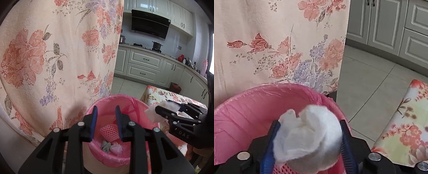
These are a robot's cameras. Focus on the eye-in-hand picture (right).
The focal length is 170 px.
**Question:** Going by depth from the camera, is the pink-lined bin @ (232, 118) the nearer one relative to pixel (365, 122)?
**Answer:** yes

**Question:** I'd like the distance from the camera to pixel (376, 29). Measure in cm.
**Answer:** The camera is 160.4 cm from pixel (376, 29).

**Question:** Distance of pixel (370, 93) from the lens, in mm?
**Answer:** Close to 1299 mm.

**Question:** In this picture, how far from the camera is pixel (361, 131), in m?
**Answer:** 1.024 m.

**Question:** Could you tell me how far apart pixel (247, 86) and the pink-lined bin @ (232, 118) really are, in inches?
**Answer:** Somewhere around 4.4 in.

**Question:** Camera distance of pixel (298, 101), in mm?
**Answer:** Looks like 293 mm.

